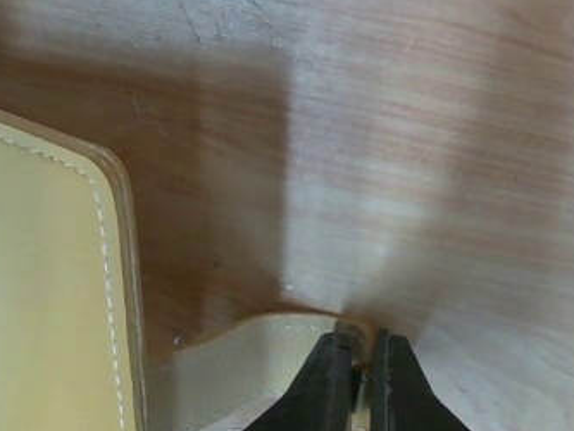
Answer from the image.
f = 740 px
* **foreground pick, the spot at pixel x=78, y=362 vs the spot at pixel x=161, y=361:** the spot at pixel x=78, y=362
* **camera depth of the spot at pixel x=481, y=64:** 123 millimetres
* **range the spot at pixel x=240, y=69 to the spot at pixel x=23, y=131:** 38 millimetres
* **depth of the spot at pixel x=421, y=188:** 134 millimetres
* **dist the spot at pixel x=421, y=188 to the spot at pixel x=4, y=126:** 71 millimetres
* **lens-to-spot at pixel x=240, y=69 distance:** 134 millimetres
